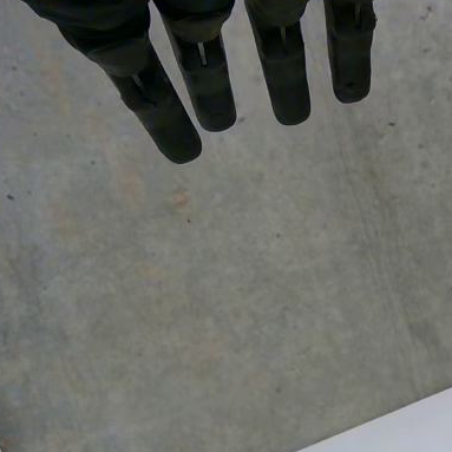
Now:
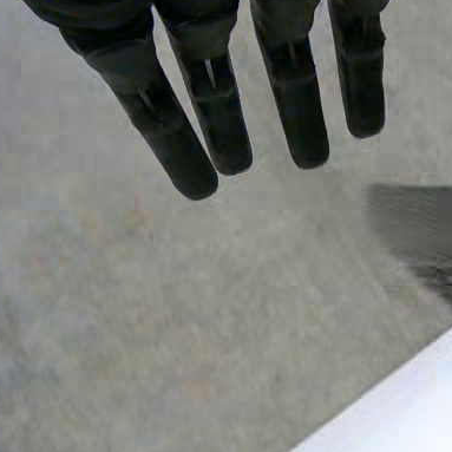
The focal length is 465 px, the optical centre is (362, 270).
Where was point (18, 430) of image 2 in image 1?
[18, 377]
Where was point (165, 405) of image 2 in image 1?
[163, 388]
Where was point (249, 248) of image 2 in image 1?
[284, 254]
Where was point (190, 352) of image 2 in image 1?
[200, 343]
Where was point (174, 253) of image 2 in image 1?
[207, 241]
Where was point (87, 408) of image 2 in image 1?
[88, 373]
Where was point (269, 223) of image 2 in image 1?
[311, 233]
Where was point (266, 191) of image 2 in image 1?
[316, 200]
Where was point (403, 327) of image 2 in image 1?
[414, 369]
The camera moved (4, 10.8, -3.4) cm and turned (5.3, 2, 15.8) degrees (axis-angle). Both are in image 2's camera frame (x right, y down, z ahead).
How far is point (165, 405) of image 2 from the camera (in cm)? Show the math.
Match in image 1: (163, 388)
Lens distortion: small
Corrected for the turn = (163, 388) rotated by (-5.3, -2, -15.8) degrees = (184, 492)
Shift in y = 492 − 405 = 87 px
Pixels from centre = 492 − 270 = 222 px
Depth = (focal length × move down − pixels from centre × move ahead) ÷ shift = (465 × 10.8 − 222 × (-3.4)) ÷ 87 = (5022 − (-754.8)) ÷ 87 = 5776.8 ÷ 87 = 66.4 cm
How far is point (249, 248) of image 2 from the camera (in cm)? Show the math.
Match in image 1: (284, 254)
Lens distortion: small
Corrected for the turn = (284, 254) rotated by (-5.3, -2, -15.8) degrees = (272, 321)
Shift in y = 321 − 248 = 73 px
Pixels from centre = 321 − 270 = 51 px
Depth = (focal length × move down − pixels from centre × move ahead) ÷ shift = (465 × 10.8 − 51 × (-3.4)) ÷ 73 = (5022 − (-173.4)) ÷ 73 = 5195.4 ÷ 73 = 71.2 cm
